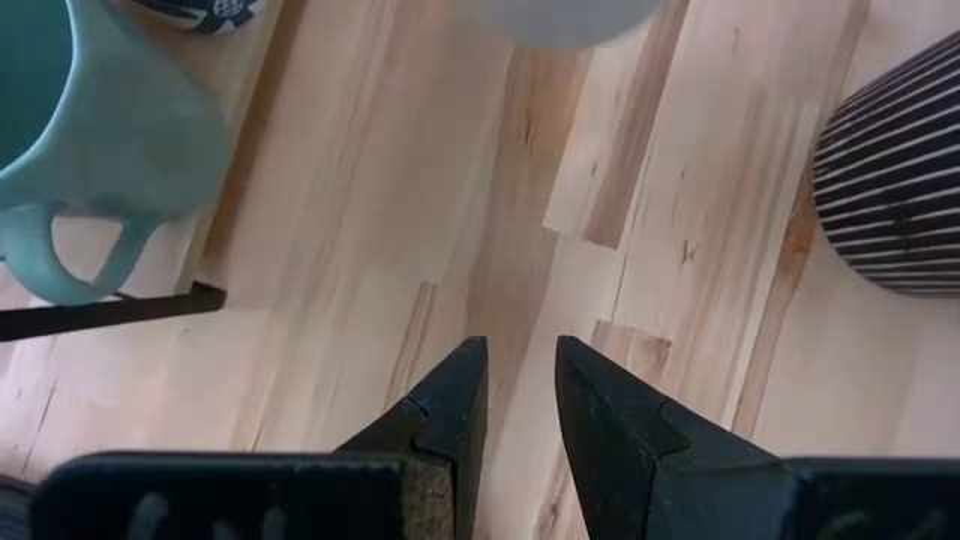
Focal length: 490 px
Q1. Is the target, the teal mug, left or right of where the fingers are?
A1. Left, that's it.

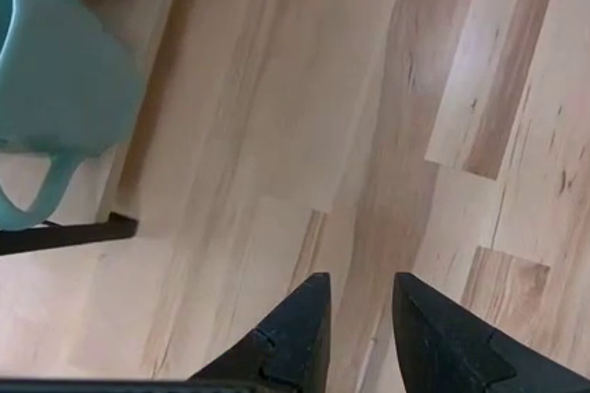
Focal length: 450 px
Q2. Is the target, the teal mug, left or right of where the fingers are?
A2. Left, that's it.

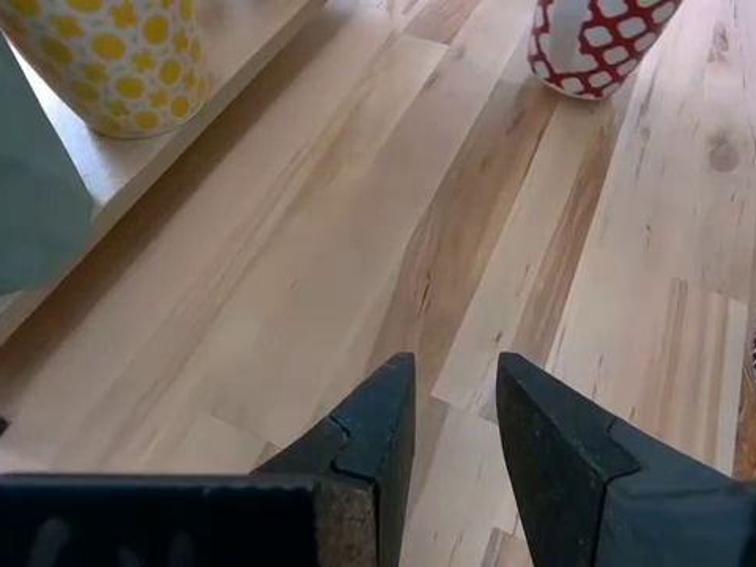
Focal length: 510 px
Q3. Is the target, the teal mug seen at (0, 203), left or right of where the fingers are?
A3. Left, that's it.

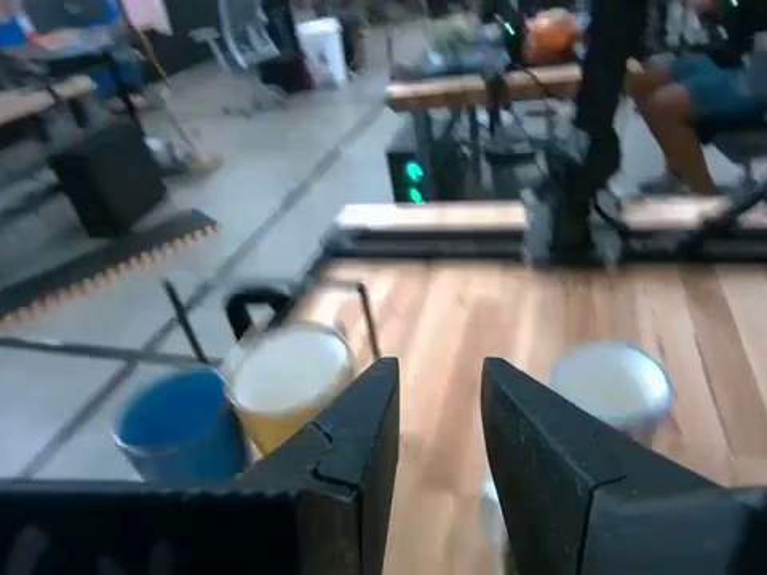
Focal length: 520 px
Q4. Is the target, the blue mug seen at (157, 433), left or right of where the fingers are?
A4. Left, that's it.

